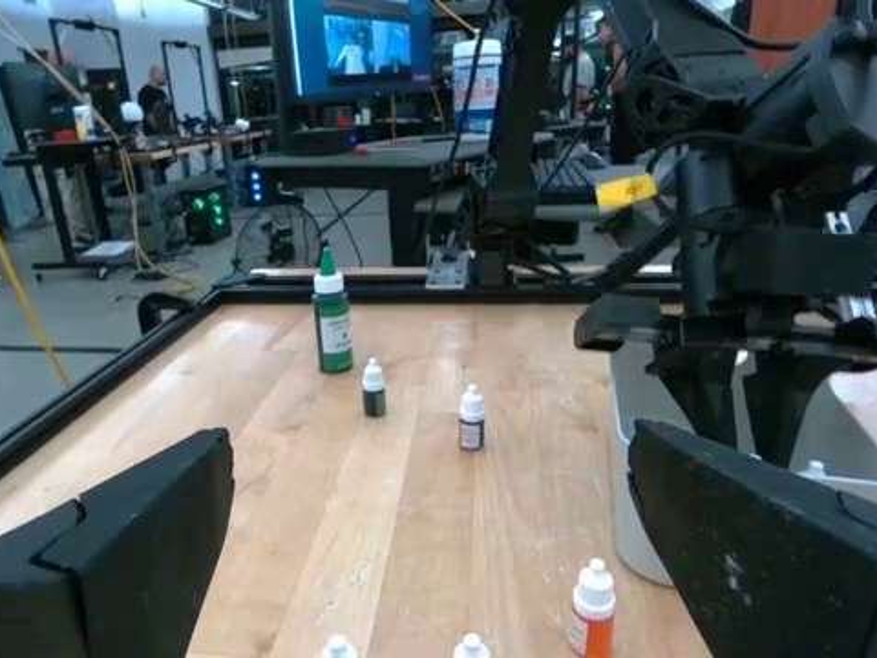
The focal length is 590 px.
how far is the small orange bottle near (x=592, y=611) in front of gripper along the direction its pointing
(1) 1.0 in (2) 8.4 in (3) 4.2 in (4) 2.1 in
3
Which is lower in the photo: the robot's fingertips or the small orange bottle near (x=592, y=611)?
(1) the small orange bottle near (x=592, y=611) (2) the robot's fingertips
1
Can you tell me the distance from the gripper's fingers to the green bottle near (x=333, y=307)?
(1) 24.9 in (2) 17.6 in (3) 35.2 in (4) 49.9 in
2
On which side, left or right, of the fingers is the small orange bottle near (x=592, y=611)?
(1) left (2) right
2
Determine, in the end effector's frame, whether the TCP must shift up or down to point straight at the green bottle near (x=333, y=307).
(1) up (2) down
2
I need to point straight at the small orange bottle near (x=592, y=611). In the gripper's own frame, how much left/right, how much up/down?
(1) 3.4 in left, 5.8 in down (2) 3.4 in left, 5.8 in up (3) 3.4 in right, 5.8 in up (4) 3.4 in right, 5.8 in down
4
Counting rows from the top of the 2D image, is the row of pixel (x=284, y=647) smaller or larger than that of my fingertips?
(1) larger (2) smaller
1
